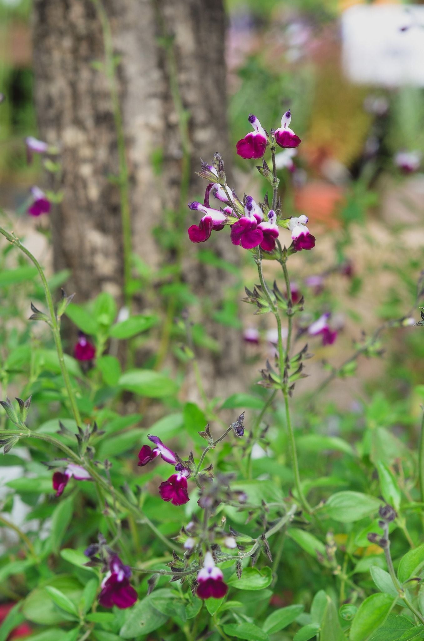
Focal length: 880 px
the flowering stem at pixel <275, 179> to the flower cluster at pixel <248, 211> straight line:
2.5cm
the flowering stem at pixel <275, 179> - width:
0.2cm
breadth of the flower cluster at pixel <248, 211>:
7.8cm
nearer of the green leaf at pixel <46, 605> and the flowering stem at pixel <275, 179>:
the flowering stem
